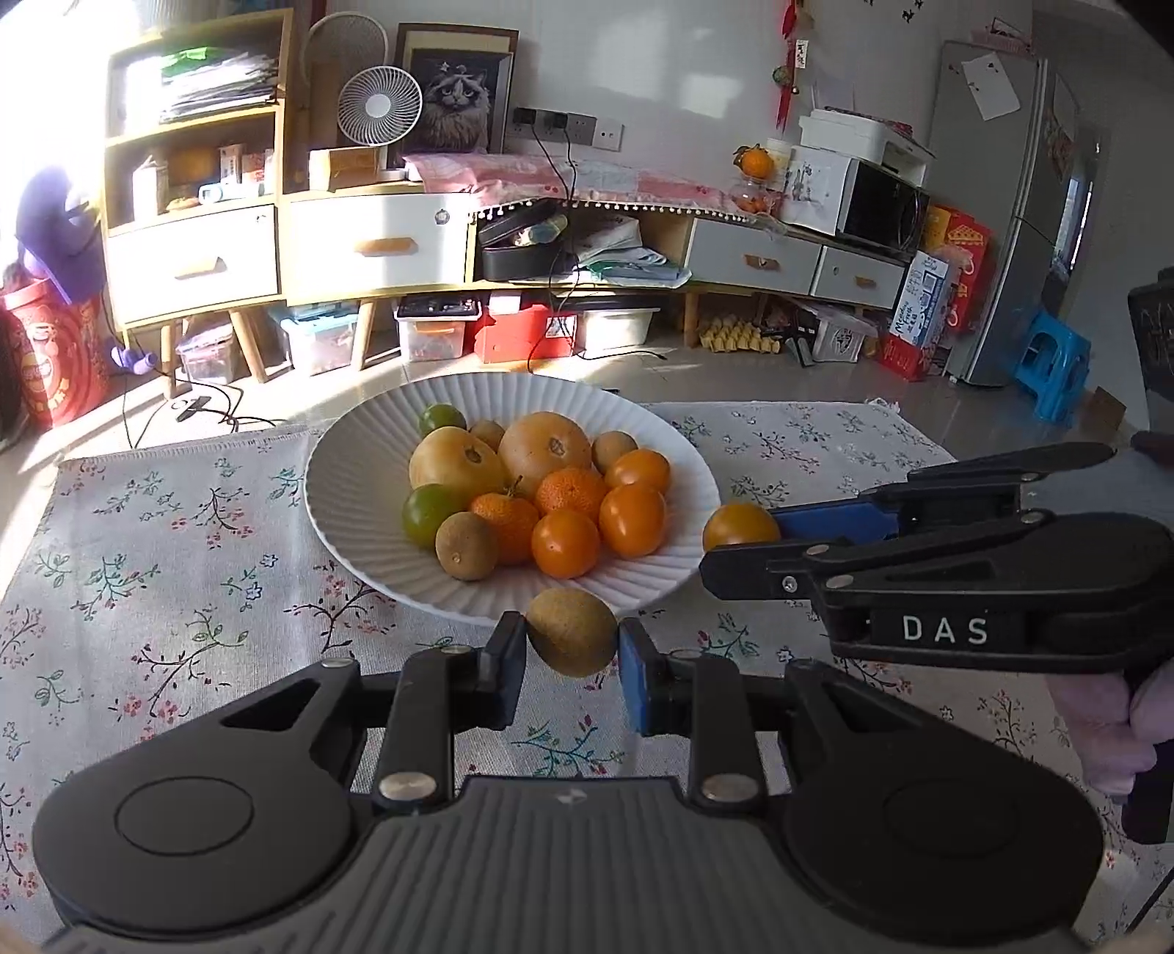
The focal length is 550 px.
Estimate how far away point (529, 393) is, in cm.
34.5
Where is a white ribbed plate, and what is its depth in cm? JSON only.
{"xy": [356, 475], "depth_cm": 26.1}
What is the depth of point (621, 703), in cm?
21.1
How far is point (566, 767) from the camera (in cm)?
18.6
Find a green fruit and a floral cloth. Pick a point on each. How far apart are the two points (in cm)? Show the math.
Green fruit: at (430, 505), depth ≈ 23.6 cm
Floral cloth: at (177, 581), depth ≈ 21.5 cm
Offset in the image plane ≈ 13.5 cm
Depth offset = 23.6 − 21.5 = 2.1 cm
Total distance = √(offset in the image plane² + depth offset²) = √(13.5² + 2.1²) = 13.7 cm
